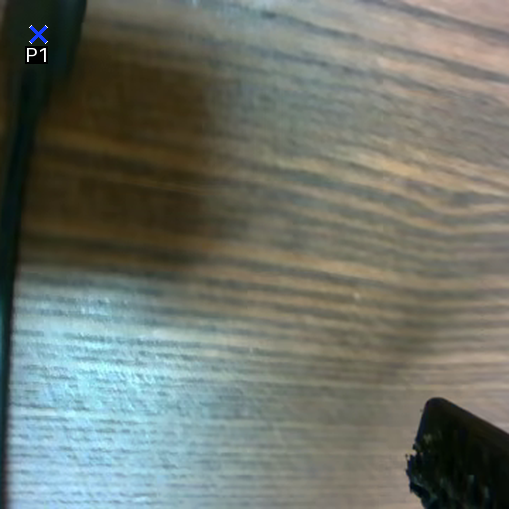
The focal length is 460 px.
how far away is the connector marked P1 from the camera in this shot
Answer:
7.5 centimetres.
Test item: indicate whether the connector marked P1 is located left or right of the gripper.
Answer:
Left.
